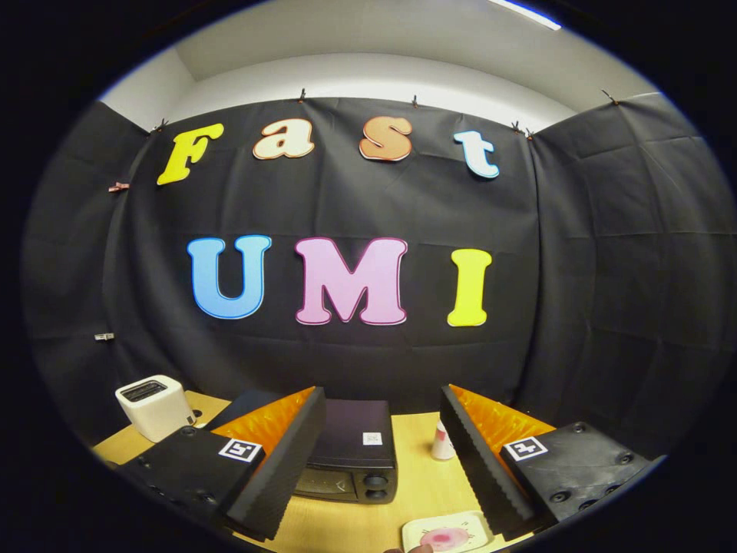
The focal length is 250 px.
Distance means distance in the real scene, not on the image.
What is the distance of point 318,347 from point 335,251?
14.16 inches

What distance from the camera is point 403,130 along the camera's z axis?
81.5 centimetres

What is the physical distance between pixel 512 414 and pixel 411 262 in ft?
2.417

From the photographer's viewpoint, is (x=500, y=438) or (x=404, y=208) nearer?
(x=500, y=438)

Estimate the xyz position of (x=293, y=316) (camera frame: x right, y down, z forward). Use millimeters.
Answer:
(-242, 143, 776)

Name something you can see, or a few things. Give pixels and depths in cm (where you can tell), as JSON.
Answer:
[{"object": "wooden table", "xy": [421, 491]}, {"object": "dark toaster oven", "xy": [353, 453], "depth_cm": 28.0}, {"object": "white toaster", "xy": [154, 405]}, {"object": "pale plate", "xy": [421, 530]}]

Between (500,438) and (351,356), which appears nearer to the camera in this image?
(500,438)

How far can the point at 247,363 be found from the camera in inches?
29.80

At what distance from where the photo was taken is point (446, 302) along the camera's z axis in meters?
0.818

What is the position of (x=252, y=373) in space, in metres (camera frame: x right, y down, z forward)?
(-0.412, 0.384, 0.758)

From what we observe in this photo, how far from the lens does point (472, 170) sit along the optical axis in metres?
0.828

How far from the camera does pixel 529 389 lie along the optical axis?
816 mm

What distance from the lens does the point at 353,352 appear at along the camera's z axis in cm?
78.9

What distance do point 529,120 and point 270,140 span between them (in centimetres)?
124.6

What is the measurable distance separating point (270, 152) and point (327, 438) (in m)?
0.990

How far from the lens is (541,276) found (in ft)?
2.776

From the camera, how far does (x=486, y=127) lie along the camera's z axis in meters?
0.847
